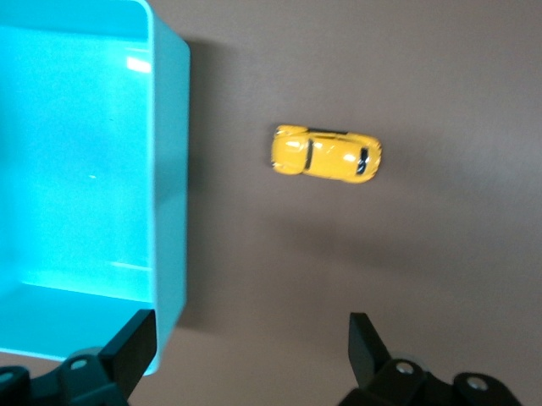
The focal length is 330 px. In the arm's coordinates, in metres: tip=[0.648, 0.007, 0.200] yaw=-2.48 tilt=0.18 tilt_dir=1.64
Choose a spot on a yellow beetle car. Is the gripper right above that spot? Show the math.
Yellow beetle car: at (347, 156)
Going straight down, the gripper lands at: (282, 220)
Gap right in the image ≈ 0.064 m
Gap up in the image ≈ 0.071 m
Image right, in the arm's axes = (cos(yaw), sin(yaw)) = (cos(-2.48), sin(-2.48)) = (-0.789, -0.614)
Image up, in the arm's axes = (-sin(yaw), cos(yaw)) = (0.614, -0.789)
Move = gap right × image right + gap up × image up = 0.064 × (-0.789, -0.614) + 0.071 × (0.614, -0.789) = (-0.007, -0.095) m
New position = tip + move = (0.648, 0.007) + (-0.007, -0.095) = (0.641, -0.088) m
Length of the move = √((-0.007)² + (-0.095)²) = 0.095 m
Lined up (within 0.02 m)? 0.095 ≥ 0.02, so no
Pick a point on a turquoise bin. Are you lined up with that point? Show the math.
Turquoise bin: at (95, 71)
Going straight down, the gripper lands at: (282, 220)
Gap right in the image ≈ -0.192 m
Gap up in the image ≈ 0.159 m
Image right, in the arm's axes = (cos(yaw), sin(yaw)) = (cos(-2.48), sin(-2.48)) = (-0.789, -0.614)
Image up, in the arm's axes = (-sin(yaw), cos(yaw)) = (0.614, -0.789)
Move = gap right × image right + gap up × image up = -0.192 × (-0.789, -0.614) + 0.159 × (0.614, -0.789) = (0.249, -0.008) m
New position = tip + move = (0.648, 0.007) + (0.249, -0.008) = (0.897, -0.001) m
Length of the move = √(0.249² + (-0.008)²) = 0.249 m
Lined up (within 0.02 m)? 0.249 ≥ 0.02, so no
